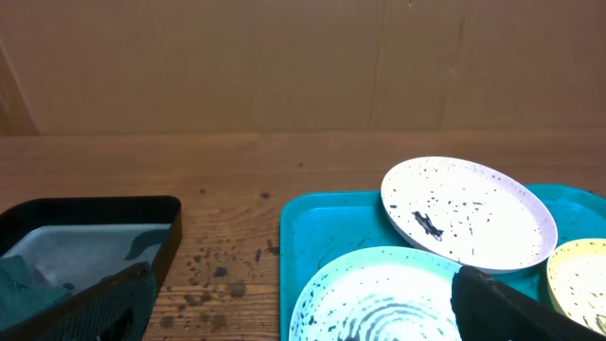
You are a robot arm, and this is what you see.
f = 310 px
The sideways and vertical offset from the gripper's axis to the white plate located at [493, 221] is 221 millimetres right and 136 millimetres down.
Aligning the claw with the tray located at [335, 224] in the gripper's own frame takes 38 millimetres right and 146 millimetres down.
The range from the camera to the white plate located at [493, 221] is 354 millimetres.
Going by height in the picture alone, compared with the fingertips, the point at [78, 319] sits lower.
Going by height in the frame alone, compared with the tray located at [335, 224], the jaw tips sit lower.
